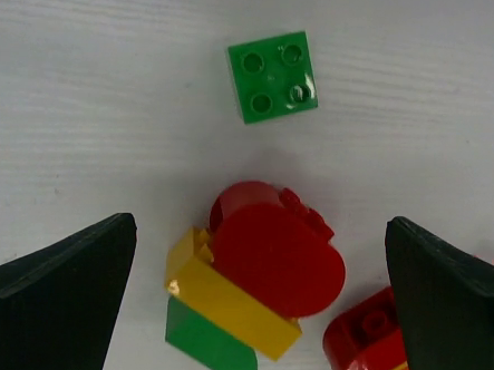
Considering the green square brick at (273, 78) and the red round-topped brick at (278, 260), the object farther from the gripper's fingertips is the green square brick.
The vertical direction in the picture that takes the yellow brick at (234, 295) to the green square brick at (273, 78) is up.
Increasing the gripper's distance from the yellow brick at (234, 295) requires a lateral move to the right.
